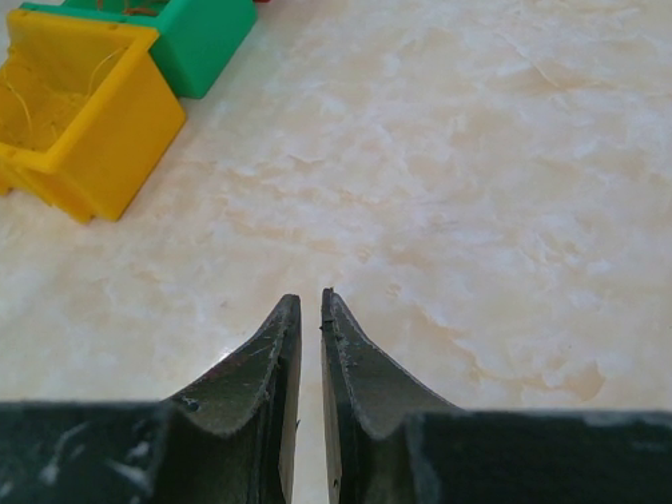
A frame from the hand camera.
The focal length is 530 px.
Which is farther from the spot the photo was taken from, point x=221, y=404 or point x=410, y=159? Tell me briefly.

It's point x=410, y=159.

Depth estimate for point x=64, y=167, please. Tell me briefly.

Looks like 30.4 centimetres.

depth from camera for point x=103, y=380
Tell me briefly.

It's roughly 30.8 centimetres from the lens.

